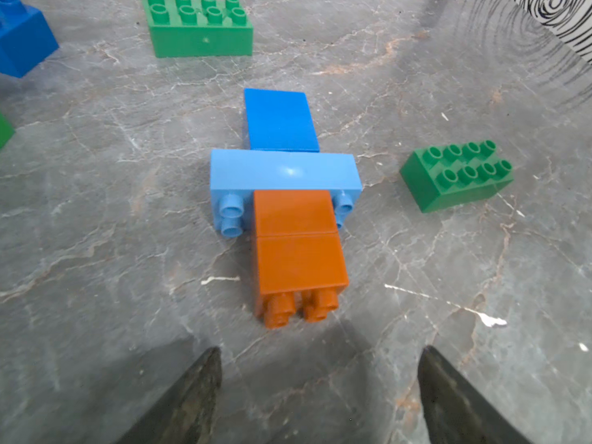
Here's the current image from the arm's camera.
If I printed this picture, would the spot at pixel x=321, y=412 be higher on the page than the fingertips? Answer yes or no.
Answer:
No.
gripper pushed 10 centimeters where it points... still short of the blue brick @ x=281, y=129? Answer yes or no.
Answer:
No.
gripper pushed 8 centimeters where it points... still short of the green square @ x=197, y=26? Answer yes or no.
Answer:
Yes.
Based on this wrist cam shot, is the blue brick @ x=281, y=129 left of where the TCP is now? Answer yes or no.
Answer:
Yes.
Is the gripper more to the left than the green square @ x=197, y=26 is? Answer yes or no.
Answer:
No.
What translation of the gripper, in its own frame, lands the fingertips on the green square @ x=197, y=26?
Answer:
Left: 7.6 centimeters; up: 10.4 centimeters; forward: 13.9 centimeters.
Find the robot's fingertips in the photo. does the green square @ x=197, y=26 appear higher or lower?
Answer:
Higher.
